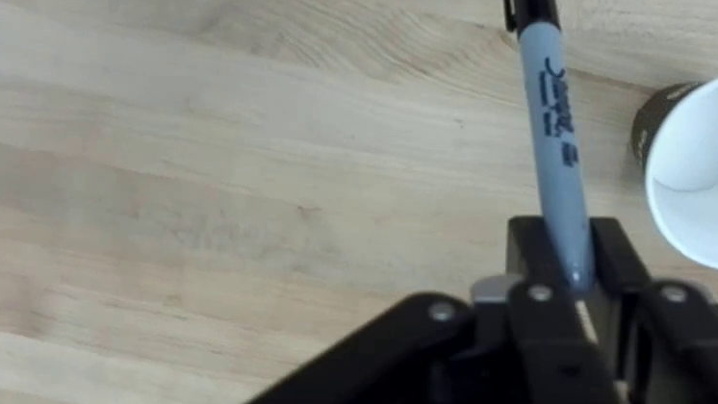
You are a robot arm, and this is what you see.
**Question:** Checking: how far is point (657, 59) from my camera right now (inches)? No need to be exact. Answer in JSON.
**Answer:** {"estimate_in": 15}

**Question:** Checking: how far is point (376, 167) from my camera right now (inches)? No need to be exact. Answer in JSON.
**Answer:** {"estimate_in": 17}

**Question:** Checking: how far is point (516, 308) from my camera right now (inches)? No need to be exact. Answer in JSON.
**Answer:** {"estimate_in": 5}

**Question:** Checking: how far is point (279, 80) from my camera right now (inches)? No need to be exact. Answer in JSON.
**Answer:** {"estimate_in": 17}

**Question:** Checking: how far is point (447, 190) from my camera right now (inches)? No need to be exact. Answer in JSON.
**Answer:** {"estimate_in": 17}

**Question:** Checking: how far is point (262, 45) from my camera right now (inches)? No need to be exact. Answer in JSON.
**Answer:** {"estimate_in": 17}

